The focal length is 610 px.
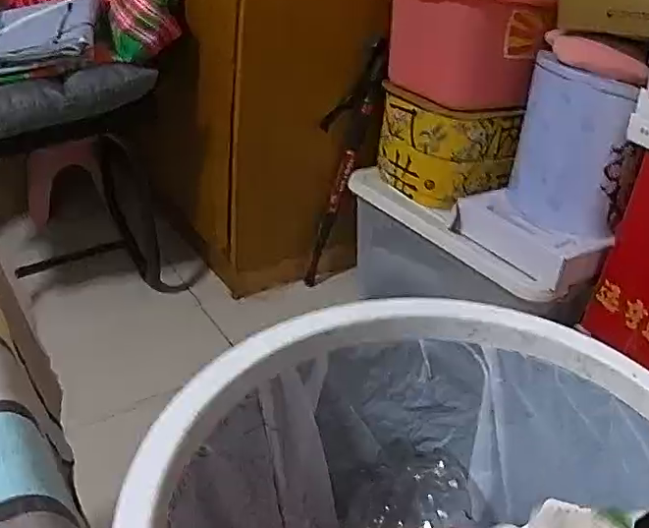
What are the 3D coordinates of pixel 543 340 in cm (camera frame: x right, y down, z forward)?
(9.5, 3.0, 24.9)

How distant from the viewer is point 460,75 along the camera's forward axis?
0.846 metres

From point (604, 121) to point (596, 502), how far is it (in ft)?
2.115

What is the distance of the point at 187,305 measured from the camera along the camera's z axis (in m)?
1.085

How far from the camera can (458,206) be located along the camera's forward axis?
0.891m

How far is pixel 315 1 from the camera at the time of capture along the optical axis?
0.864 meters

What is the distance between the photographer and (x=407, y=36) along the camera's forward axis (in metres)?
0.884

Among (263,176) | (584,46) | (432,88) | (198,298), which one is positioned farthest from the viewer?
(198,298)

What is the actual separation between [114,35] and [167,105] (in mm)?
226

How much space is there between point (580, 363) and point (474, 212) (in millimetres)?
654

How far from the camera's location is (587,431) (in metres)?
0.246

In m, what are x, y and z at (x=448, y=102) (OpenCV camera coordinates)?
(0.179, -0.250, 0.880)

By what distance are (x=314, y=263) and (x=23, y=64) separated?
63.1 cm

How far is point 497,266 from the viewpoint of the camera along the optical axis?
32.86 inches

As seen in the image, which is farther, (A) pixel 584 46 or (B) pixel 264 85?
(B) pixel 264 85

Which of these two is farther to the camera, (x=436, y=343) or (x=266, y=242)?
(x=266, y=242)

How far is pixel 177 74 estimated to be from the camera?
99.1 cm
